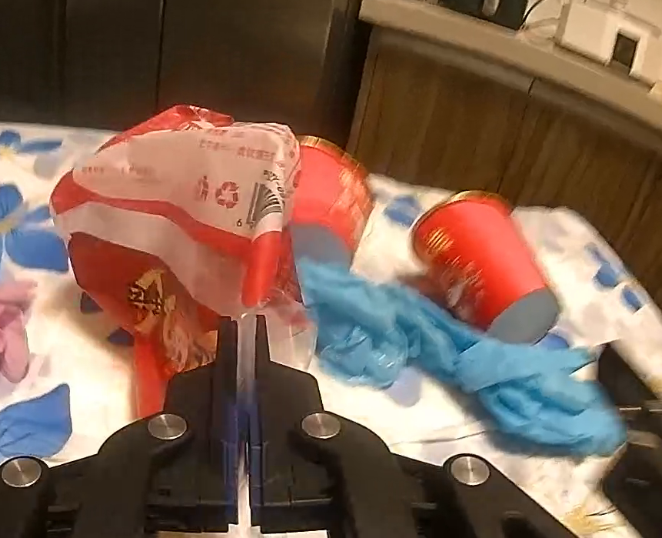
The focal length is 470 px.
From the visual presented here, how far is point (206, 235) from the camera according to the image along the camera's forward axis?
0.474ft

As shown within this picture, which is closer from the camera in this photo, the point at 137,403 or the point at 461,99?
the point at 137,403

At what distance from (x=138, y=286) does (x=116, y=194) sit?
3.4cm

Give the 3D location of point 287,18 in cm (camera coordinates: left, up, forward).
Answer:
(6.0, 41.7, 71.6)

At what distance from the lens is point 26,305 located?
197 millimetres

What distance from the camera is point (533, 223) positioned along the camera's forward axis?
0.48m

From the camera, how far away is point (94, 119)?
3.259 feet

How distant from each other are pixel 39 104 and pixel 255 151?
48.99 inches

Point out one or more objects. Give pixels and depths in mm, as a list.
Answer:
- red-and-white snack bag (184, 215): 147 mm

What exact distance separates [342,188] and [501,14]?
92.6cm

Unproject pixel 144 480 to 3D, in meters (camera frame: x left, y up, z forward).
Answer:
(0.028, -0.035, 0.067)

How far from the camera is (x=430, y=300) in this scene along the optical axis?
290 mm

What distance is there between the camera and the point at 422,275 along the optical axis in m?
0.31

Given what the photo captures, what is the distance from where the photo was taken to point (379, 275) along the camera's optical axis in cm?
29.9

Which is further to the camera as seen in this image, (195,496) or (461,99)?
(461,99)

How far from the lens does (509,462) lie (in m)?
0.20

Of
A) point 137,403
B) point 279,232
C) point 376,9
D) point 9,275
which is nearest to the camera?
point 279,232
